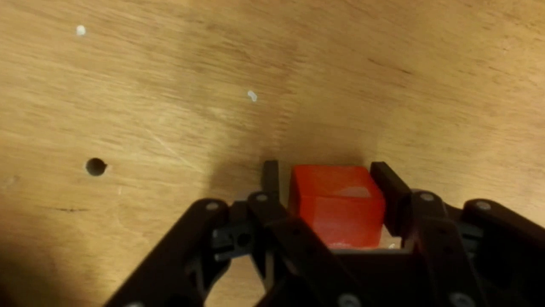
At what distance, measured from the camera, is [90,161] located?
15.5cm

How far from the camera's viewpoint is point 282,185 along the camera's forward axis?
0.553ft

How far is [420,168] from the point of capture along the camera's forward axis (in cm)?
17.5

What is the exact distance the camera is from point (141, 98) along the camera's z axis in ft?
0.498

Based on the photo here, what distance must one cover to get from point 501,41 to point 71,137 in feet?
0.738

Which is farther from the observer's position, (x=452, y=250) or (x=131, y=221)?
(x=131, y=221)

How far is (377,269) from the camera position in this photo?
8.9cm

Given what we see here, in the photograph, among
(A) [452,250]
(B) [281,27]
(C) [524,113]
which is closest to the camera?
(A) [452,250]

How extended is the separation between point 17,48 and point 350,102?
0.520 ft

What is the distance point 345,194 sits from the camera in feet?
0.465

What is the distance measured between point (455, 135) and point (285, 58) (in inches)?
4.07

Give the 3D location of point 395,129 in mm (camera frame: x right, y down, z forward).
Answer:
(66, -14, 169)

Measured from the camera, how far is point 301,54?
15.6 centimetres

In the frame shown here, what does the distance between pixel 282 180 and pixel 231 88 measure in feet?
0.178

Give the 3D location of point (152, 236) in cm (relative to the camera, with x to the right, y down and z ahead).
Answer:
(-6.5, 4.3, 16.6)

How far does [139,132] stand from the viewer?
15.5 cm

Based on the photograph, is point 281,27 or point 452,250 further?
point 281,27

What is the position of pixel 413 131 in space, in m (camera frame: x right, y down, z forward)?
(0.076, -0.013, 0.170)

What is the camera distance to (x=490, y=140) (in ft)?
0.578

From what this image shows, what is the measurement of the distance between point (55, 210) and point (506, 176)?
0.247 meters

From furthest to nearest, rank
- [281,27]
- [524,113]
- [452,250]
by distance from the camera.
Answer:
[524,113] → [281,27] → [452,250]

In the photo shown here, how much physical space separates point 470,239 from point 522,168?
0.100 m
